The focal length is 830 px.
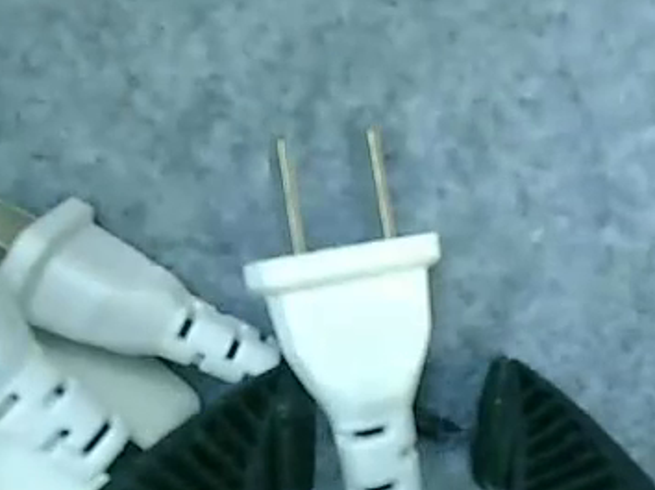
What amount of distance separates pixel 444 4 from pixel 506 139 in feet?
0.064

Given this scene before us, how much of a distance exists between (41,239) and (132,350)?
21mm

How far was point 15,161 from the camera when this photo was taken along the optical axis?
13.4 centimetres

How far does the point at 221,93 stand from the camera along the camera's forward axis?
12.1 centimetres

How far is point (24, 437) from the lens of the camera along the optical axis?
0.121m

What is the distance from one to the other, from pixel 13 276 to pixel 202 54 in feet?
0.135

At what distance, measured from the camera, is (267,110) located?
12.0cm

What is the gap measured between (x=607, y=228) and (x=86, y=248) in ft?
0.247

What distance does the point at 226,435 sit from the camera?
0.357ft

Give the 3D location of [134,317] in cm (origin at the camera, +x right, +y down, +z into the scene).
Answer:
(-2.9, 1.1, 12.6)

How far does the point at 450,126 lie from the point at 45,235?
60 mm

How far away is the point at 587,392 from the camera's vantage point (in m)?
0.120

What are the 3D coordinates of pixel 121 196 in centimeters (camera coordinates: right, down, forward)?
(-3.2, -0.7, 13.1)

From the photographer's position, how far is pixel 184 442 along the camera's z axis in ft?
0.351

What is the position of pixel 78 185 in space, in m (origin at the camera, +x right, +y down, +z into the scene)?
(-0.039, -0.009, 0.132)

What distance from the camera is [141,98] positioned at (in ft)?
0.410

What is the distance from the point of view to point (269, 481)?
111 millimetres
